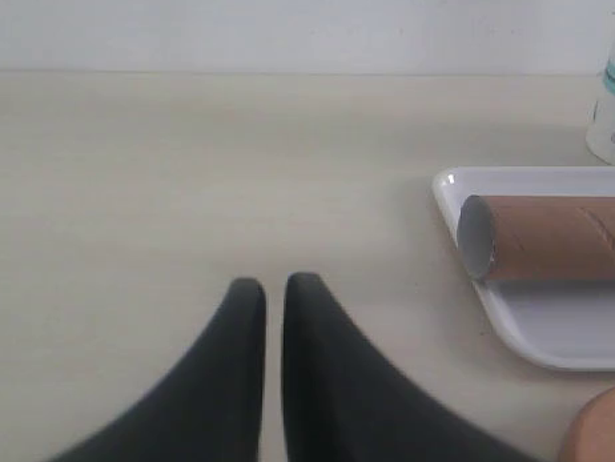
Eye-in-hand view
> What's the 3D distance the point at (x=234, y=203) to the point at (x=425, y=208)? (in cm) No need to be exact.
14 centimetres
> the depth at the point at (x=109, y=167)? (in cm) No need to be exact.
51 centimetres
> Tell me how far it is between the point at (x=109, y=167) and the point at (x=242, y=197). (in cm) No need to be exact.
12 centimetres
